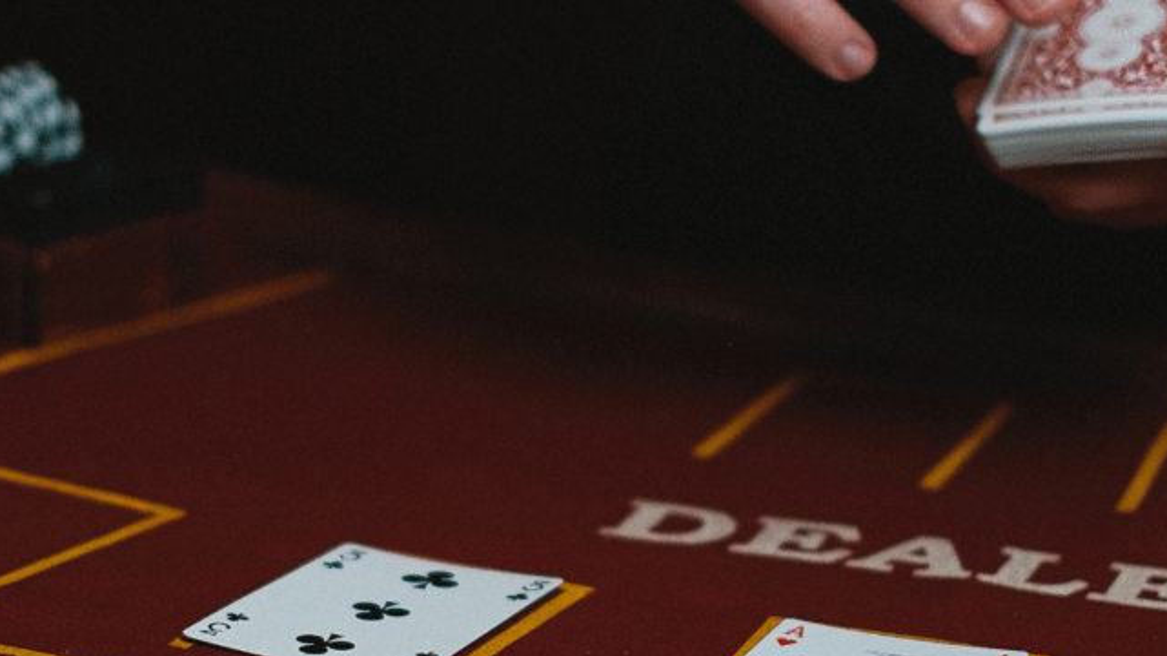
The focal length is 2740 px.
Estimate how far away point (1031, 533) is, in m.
0.727
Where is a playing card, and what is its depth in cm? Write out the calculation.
Pixel: (374, 611)
Endpoints: (182, 633), (563, 582)
Apparent size = √((563 - 182)² + (633 - 582)²) = 384 px
Physical size ≈ 9.3 cm
Distance from the camera = focal length × physical size / apparent size = 2740 × 9.3 / 384 = 66.4 cm
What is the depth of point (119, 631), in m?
0.655
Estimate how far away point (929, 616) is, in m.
0.675
